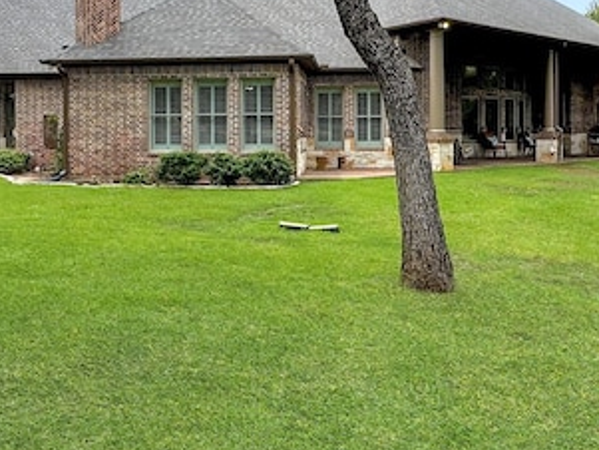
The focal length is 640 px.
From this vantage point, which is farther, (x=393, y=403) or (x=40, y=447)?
(x=393, y=403)

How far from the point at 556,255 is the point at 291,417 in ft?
17.8

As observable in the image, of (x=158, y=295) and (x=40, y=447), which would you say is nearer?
(x=40, y=447)

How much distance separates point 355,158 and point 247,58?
219 inches

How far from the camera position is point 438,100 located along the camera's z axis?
1759cm

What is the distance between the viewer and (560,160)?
2171 centimetres

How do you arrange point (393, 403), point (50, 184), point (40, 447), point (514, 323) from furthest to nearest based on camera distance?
point (50, 184) → point (514, 323) → point (393, 403) → point (40, 447)

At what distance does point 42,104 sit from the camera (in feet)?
63.5

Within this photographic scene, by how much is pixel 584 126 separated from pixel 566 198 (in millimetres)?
14040

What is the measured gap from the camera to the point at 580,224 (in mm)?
10238

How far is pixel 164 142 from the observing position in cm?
1560

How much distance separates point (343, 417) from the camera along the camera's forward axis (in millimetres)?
3913

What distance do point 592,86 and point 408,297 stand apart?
22567 millimetres

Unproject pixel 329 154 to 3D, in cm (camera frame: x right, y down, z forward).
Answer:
(88, -217, 1906)

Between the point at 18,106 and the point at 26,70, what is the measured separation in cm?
115

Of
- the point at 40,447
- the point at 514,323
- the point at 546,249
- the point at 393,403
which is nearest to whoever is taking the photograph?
the point at 40,447

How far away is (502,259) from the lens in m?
7.88

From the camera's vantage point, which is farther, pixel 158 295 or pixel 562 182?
pixel 562 182

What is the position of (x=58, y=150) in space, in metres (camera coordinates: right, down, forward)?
(-6.66, -2.10, 17.36)

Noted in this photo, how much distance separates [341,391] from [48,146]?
16237mm

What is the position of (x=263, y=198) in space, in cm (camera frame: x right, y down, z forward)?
(-72, -57, 1267)

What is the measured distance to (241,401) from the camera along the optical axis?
4.05 metres

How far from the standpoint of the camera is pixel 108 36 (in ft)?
51.6
